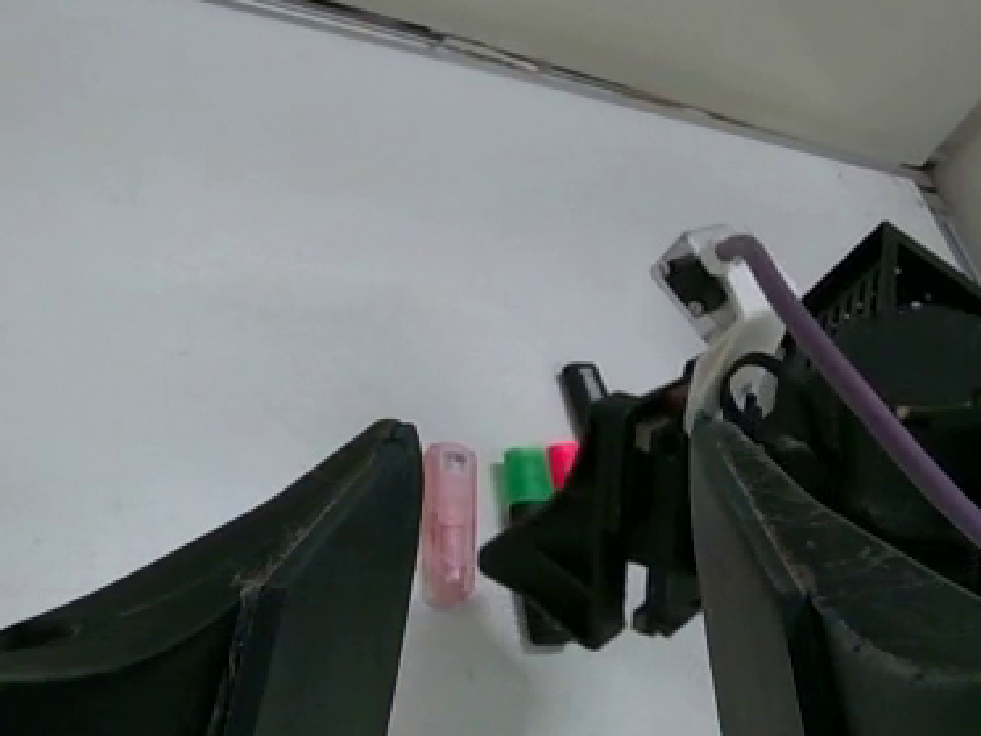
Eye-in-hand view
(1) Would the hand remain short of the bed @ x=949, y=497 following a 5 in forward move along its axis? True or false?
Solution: Bed not visible
